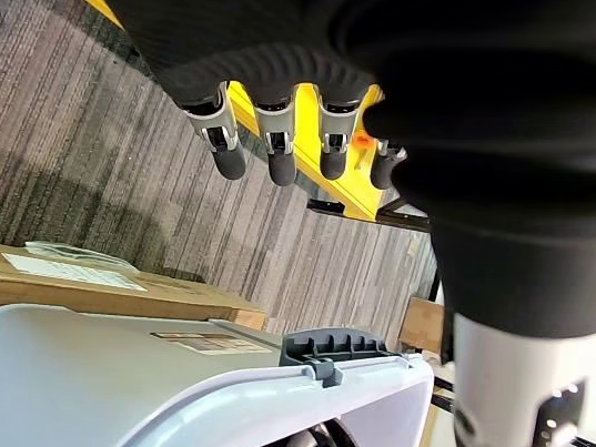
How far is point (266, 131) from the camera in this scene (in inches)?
6.68

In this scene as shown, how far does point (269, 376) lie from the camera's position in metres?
0.153

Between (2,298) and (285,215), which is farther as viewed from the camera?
(285,215)

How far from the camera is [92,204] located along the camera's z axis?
528 millimetres

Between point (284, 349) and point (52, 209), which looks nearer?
point (284, 349)

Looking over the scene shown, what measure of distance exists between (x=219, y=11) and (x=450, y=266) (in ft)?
0.215

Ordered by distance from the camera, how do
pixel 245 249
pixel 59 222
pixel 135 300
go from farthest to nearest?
pixel 245 249, pixel 59 222, pixel 135 300

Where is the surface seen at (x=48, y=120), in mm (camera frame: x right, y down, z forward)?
(-335, -137, 482)

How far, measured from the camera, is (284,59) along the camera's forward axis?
8.4cm

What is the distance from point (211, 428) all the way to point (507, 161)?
114 millimetres

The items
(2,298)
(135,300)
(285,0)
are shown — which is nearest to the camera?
(285,0)

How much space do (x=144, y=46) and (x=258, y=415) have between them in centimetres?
12.4

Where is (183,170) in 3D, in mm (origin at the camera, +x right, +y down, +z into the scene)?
(-207, -94, 638)

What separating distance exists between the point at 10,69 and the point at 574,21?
58.7 cm

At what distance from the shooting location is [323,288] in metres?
1.019

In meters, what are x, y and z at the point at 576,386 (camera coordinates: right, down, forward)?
(0.051, 0.030, 0.060)

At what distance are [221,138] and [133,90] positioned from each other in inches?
19.25

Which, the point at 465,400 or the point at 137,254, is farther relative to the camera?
the point at 137,254

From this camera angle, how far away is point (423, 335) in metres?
1.497

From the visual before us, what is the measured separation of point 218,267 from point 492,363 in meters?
0.690

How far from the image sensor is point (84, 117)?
0.513m

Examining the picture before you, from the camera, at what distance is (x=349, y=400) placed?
197 mm

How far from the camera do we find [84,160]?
20.34 inches
